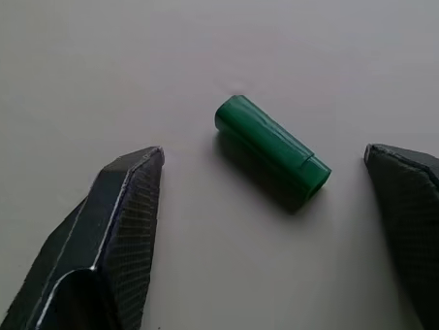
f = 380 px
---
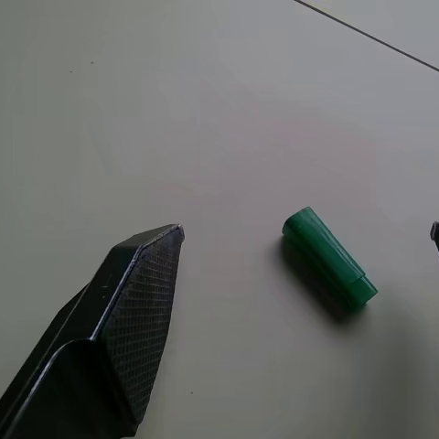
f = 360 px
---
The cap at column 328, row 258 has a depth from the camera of 103 millimetres.
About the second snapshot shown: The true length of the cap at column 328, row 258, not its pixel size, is 32 millimetres.
